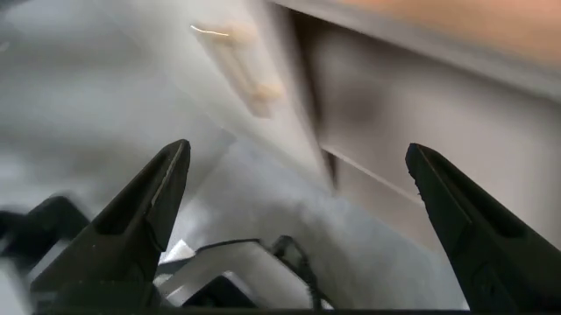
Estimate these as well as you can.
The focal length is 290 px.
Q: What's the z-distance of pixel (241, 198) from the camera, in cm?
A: 103.9 cm
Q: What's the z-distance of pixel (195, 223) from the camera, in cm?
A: 105.1 cm
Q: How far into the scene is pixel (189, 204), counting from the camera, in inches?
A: 41.1 in
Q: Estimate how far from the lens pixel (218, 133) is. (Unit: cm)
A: 96.0 cm
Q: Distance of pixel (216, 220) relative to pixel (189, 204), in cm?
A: 11.7 cm
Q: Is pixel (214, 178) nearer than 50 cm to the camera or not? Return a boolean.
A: false
